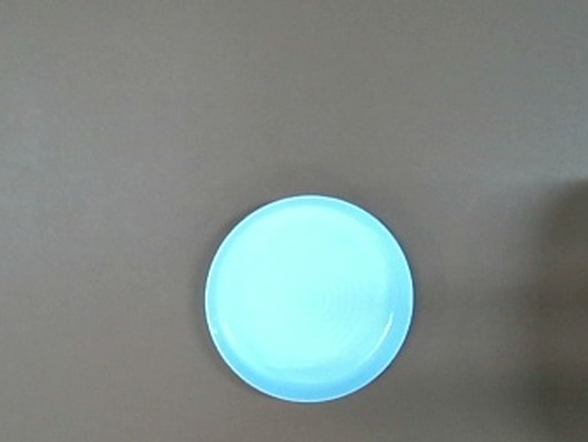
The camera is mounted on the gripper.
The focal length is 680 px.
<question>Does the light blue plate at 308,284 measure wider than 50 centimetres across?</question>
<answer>No</answer>
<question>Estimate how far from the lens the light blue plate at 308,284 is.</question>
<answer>24.3 inches</answer>
